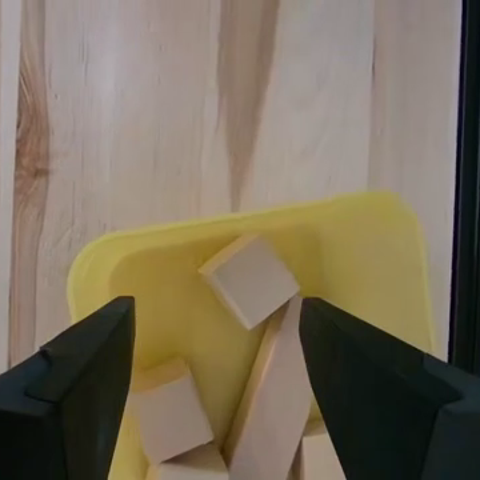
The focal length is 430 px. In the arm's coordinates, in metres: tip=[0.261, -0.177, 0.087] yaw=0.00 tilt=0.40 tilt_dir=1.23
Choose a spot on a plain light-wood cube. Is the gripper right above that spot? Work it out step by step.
Plain light-wood cube: pixel (311, 459)
Where the gripper would land: (179, 289)
Error right in the picture ≈ 0.061 m
Error up in the picture ≈ -0.079 m
Picture right, in the arm's axes = (cos(yaw), sin(yaw)) = (cos(0.00), sin(0.00)) = (1.000, 0.000)
Picture up, in the arm's axes = (-sin(yaw), cos(yaw)) = (0.000, 1.000)
Move = error right × picture right + error up × picture up = 0.061 × (1.000, 0.000) + (-0.079) × (0.000, 1.000) = (0.061, -0.079) m
Goal = tip + move = (0.261, -0.177) + (0.061, -0.079) = (0.322, -0.256) m
Length of the move = √(0.061² + (-0.079)²) = 0.100 m
Lined up (within 0.02 m)? 0.100 ≥ 0.02, so no
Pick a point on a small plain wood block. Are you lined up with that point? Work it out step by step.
Small plain wood block: pixel (260, 447)
Where the gripper would land: (179, 289)
Error right in the picture ≈ 0.035 m
Error up in the picture ≈ -0.071 m
Picture right, in the arm's axes = (cos(yaw), sin(yaw)) = (cos(0.00), sin(0.00)) = (1.000, 0.000)
Picture up, in the arm's axes = (-sin(yaw), cos(yaw)) = (0.000, 1.000)
Move = error right × picture right + error up × picture up = 0.035 × (1.000, 0.000) + (-0.071) × (0.000, 1.000) = (0.035, -0.071) m
Goal = tip + move = (0.261, -0.177) + (0.035, -0.071) = (0.296, -0.248) m
Length of the move = √(0.035² + (-0.071)²) = 0.079 m
Lined up (within 0.02 m)? 0.079 ≥ 0.02, so no
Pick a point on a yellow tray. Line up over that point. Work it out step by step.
Yellow tray: pixel (347, 240)
Where the gripper would land: (179, 289)
Error right in the picture ≈ 0.080 m
Error up in the picture ≈ 0.023 m
Picture right, in the arm's axes = (cos(yaw), sin(yaw)) = (cos(0.00), sin(0.00)) = (1.000, 0.000)
Picture up, in the arm's axes = (-sin(yaw), cos(yaw)) = (0.000, 1.000)
Move = error right × picture right + error up × picture up = 0.080 × (1.000, 0.000) + 0.023 × (0.000, 1.000) = (0.080, 0.023) m
Goal = tip + move = (0.261, -0.177) + (0.080, 0.023) = (0.341, -0.154) m
Length of the move = √(0.080² + 0.023²) = 0.083 m
Lined up already (within 0.02 m)? 0.083 ≥ 0.02, so no
